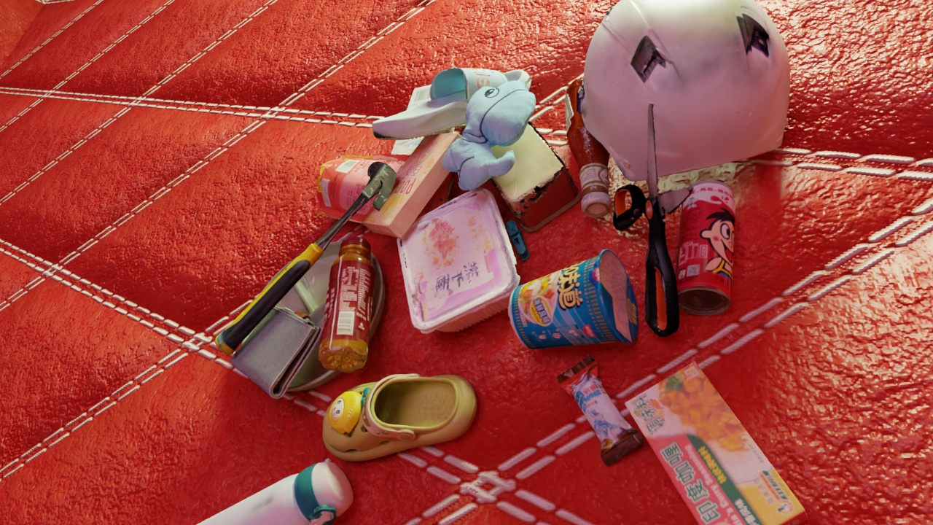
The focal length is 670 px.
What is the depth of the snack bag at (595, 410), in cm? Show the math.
Opposite edges: (571, 367), (626, 455)
True size ≈ 10.1 cm
Size in pixels = √((626 - 571)² + (455 - 367)²) = 104 px
Depth = focal length × true size / size in pixels = 670 × 10.1 / 104 = 65.1 cm
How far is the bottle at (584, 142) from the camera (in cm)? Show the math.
Opposite edges: (574, 80), (602, 217)
True size ≈ 17.2 cm
Size in pixels = √((602 - 574)² + (217 - 80)²) = 140 px
Depth = focal length × true size / size in pixels = 670 × 17.2 / 140 = 82.3 cm
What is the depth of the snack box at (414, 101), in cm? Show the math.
Opposite edges: (427, 85), (403, 155)
True size ≈ 11.4 cm
Size in pixels = √((427 - 403)² + (155 - 85)²) = 74 px
Depth = focal length × true size / size in pixels = 670 × 11.4 / 74 = 103.2 cm
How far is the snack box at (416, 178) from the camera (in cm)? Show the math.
Opposite edges: (453, 131), (379, 233)
True size ≈ 16.6 cm
Size in pixels = √((453 - 379)² + (233 - 131)²) = 126 px
Depth = focal length × true size / size in pixels = 670 × 16.6 / 126 = 88.3 cm
